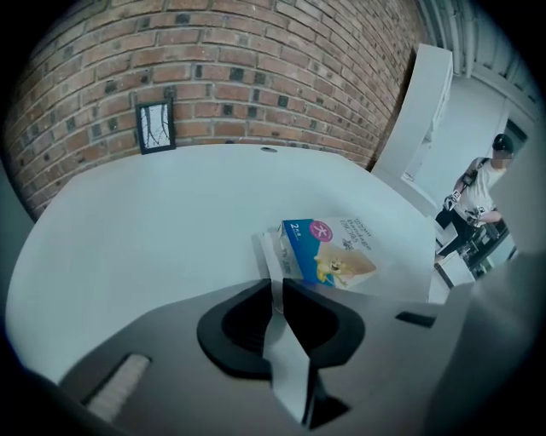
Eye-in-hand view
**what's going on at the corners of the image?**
they're dark from heavy vignetting

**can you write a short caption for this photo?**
a gripper reaches toward a small box on a white table beside a brick wall.

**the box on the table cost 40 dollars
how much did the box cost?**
40 dollars

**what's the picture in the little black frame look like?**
dark branching lines on a white background

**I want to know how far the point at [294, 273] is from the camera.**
12.6 centimeters.

